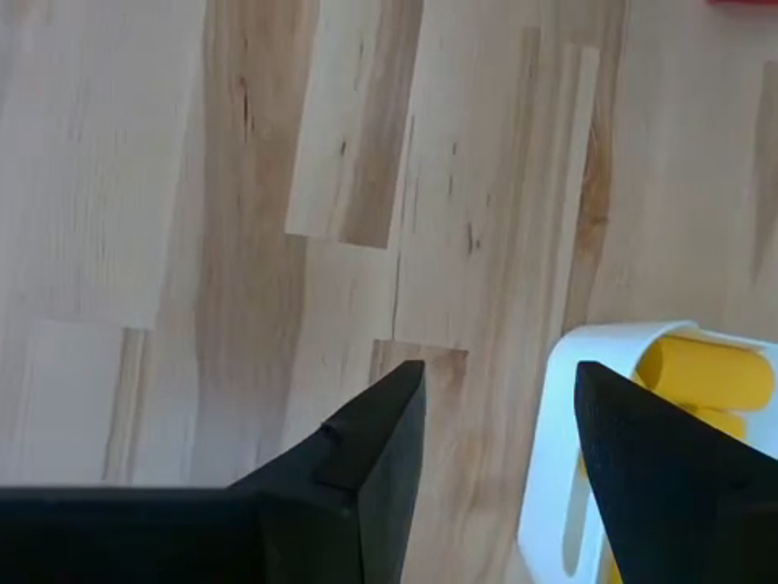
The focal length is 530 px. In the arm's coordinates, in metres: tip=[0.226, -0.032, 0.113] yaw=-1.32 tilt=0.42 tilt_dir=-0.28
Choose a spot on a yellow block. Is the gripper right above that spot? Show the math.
Yellow block: at (704, 370)
Spot straight below the gripper: (420, 341)
Offset right in the picture ≈ 0.124 m
Offset up in the picture ≈ -0.013 m
Picture right, in the arm's axes = (cos(yaw), sin(yaw)) = (cos(-1.32), sin(-1.32)) = (0.248, -0.969)
Picture up, in the arm's axes = (-sin(yaw), cos(yaw)) = (0.969, 0.248)
Move = offset right × picture right + offset up × picture up = 0.124 × (0.248, -0.969) + (-0.013) × (0.969, 0.248) = (0.018, -0.123) m
Goal = tip + move = (0.226, -0.032) + (0.018, -0.123) = (0.244, -0.155) m
Distance to move = √(0.018² + (-0.123)²) = 0.124 m
Lined up (within 0.02 m)? 0.124 ≥ 0.02, so no
